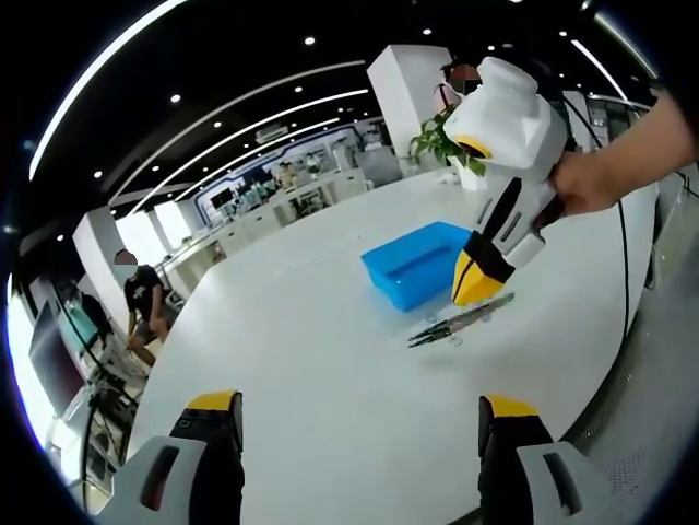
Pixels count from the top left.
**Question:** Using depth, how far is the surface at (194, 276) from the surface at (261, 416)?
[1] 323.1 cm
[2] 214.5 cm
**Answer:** [1] 323.1 cm

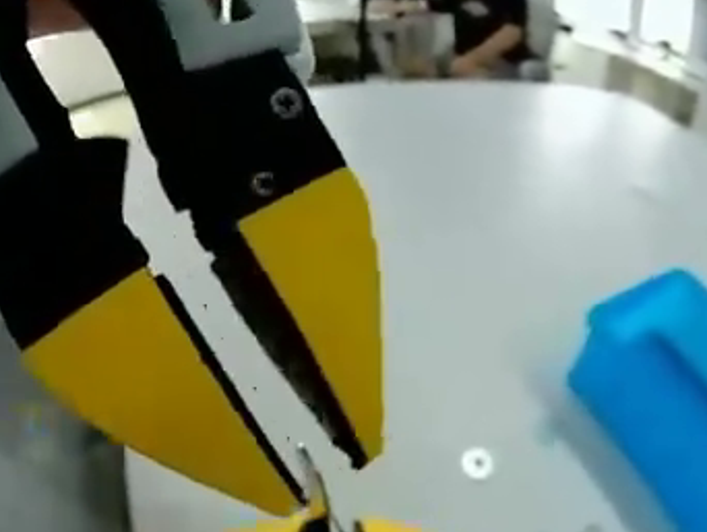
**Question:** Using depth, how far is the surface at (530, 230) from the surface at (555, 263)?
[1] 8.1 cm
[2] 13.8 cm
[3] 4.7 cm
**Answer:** [3] 4.7 cm

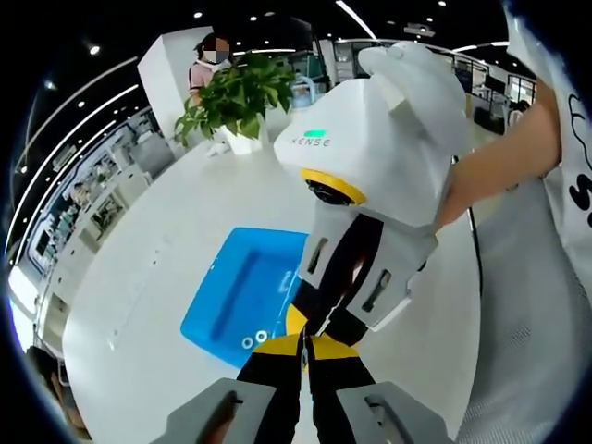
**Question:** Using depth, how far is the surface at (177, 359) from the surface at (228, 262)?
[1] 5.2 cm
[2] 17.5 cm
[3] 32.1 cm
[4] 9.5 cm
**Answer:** [2] 17.5 cm

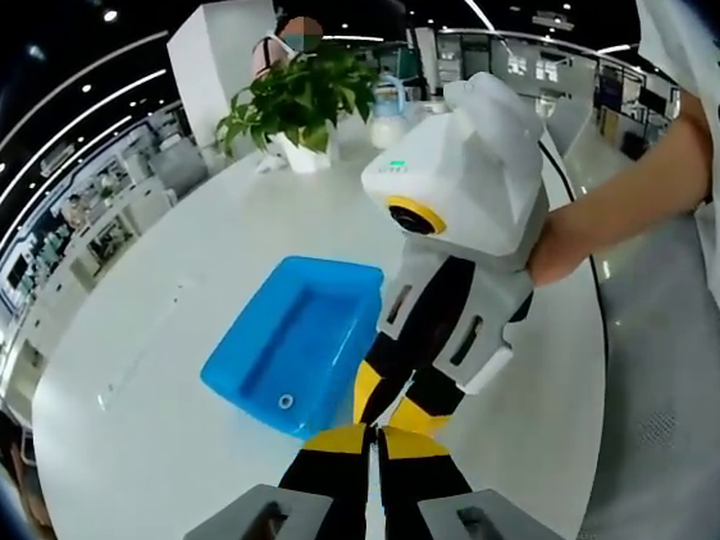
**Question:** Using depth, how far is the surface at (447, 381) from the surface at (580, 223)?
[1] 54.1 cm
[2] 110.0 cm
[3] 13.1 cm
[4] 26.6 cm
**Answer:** [3] 13.1 cm

